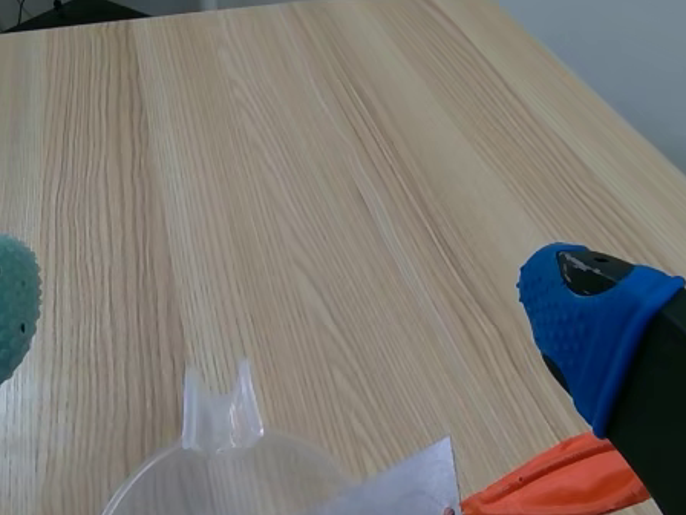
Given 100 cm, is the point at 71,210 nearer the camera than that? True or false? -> true
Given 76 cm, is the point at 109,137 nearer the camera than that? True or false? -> true
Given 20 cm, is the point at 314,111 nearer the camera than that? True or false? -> false
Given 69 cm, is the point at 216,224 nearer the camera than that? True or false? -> true
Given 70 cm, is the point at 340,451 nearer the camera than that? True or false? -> true
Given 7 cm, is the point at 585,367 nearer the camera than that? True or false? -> false
